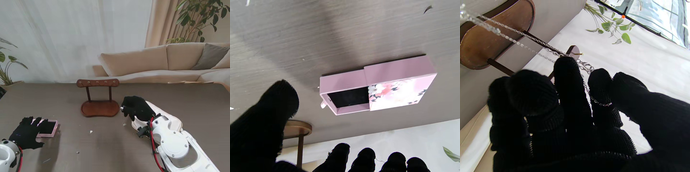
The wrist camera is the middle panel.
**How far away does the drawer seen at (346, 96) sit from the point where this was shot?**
232 mm

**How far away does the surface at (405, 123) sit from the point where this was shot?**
478 mm

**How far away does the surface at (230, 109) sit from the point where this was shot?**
266 mm

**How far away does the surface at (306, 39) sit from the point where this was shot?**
147 mm

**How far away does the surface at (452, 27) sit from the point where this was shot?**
145 mm

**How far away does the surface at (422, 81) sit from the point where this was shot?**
174 mm

